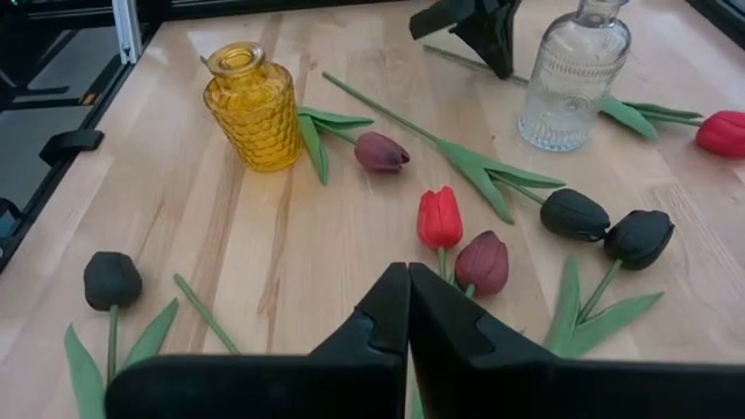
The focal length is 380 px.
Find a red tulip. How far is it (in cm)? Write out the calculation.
Position in the image: (719, 135)
Edge pixels: (720, 112), (720, 155)
Span in the image = 155 - 112 = 43 px
Physical span ~ 3.6 cm
Depth = focal length * physical span / span in the image = 380 * 3.6 / 43 = 31.8 cm
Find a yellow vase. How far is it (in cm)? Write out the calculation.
Position in the image: (249, 92)
Edge pixels: (221, 48), (294, 160)
Span in the image = sqrt((294 - 221)**2 + (160 - 48)**2) = 134 px
Physical span ~ 10.7 cm
Depth = focal length * physical span / span in the image = 380 * 10.7 / 134 = 30.3 cm
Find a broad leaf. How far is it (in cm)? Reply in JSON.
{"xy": [86, 378], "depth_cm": 22.2}
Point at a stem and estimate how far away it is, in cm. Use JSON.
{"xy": [205, 313], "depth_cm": 26.4}
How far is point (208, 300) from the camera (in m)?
0.271
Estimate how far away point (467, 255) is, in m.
0.252
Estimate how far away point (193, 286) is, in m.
0.280
